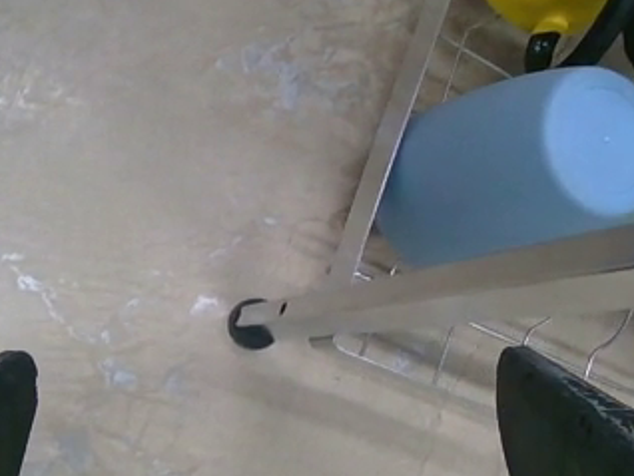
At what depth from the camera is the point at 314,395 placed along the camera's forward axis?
36.8 cm

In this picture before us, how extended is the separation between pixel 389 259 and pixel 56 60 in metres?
0.18

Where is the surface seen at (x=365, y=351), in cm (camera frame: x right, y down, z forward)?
(2.4, 5.6, 38.2)

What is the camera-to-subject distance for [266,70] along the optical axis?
1.257 feet

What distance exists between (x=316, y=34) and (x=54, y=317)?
0.622 ft

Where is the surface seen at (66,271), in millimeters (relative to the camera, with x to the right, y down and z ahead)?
(-109, 15, 335)

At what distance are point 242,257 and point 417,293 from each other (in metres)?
0.16

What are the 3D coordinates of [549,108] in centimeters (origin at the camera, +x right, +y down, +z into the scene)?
(7.7, -4.3, 25.8)

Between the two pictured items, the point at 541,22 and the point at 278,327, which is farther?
the point at 541,22

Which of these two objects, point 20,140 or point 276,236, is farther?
point 276,236

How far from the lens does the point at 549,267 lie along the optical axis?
0.17m

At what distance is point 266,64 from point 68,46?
0.309 ft

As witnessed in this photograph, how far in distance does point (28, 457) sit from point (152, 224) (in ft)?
0.37

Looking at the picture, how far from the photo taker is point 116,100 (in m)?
0.35

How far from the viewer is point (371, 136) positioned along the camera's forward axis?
15.73 inches

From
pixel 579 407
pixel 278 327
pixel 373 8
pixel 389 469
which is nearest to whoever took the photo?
pixel 579 407

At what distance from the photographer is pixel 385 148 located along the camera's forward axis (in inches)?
13.38

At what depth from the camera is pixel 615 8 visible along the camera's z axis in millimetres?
322

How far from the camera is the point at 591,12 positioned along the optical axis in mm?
346

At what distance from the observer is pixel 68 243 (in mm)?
337

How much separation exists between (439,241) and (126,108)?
0.15 m

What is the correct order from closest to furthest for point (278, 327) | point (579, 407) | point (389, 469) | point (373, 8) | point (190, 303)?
1. point (579, 407)
2. point (278, 327)
3. point (190, 303)
4. point (389, 469)
5. point (373, 8)
